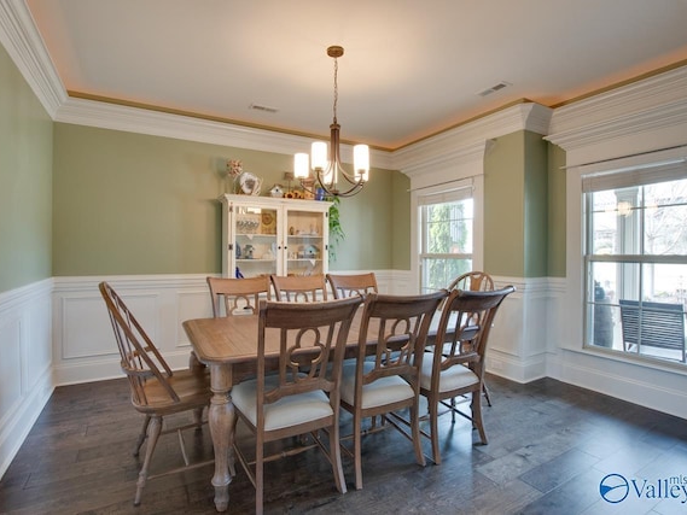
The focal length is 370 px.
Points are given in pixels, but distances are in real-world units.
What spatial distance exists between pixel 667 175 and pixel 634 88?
75 centimetres

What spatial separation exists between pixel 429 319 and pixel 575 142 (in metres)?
2.68

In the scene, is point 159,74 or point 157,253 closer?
point 159,74

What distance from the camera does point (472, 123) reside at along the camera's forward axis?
3.99 metres

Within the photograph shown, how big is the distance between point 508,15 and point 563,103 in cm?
169

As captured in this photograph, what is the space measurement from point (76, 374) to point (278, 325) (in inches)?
117

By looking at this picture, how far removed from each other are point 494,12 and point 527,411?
2807 millimetres

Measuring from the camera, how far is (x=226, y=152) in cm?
406

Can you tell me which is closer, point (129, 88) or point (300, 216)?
point (129, 88)

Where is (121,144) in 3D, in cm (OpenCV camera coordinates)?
(-218, -111, 356)

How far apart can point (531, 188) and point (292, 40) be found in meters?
2.59

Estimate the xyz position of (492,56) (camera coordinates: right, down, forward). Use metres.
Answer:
(1.09, -1.49, 2.79)

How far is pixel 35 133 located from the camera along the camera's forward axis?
2.71 meters

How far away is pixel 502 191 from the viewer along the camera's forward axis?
3.83 m

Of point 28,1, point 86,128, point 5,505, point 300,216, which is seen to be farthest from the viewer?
point 300,216

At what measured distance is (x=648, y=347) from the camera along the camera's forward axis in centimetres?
319

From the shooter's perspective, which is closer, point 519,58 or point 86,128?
point 519,58

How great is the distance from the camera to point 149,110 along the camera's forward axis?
3.59 metres

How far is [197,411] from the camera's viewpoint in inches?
95.6

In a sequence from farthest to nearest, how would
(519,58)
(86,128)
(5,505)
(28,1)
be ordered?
(86,128) > (519,58) > (28,1) > (5,505)

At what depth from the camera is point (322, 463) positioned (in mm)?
2167

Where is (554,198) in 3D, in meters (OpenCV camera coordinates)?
(2.09, -0.59, 3.78)

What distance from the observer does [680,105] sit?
9.48ft
